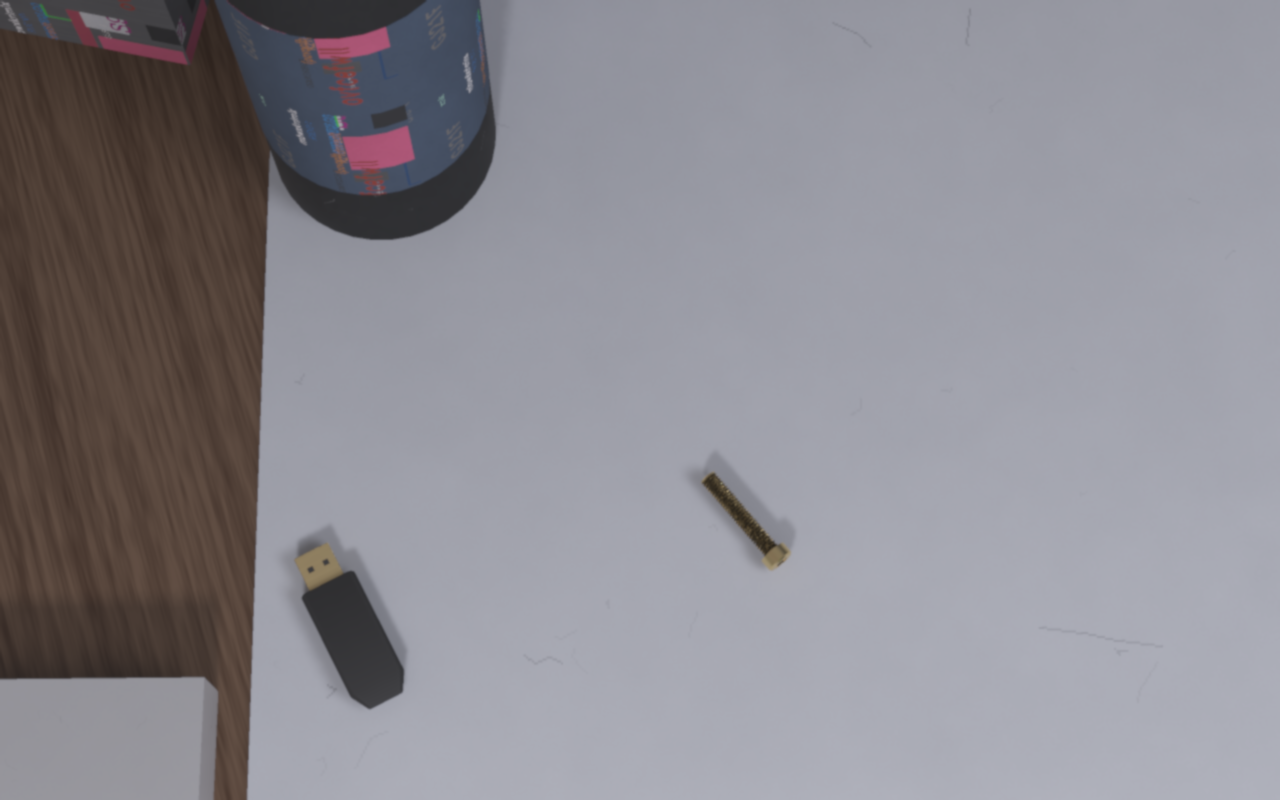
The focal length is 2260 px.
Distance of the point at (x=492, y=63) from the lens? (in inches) Maybe 30.6 in.
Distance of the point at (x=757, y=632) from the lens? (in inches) Maybe 28.3 in.
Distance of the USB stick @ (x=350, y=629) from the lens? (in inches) Maybe 27.9 in.
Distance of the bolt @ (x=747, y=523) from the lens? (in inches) Maybe 28.4 in.
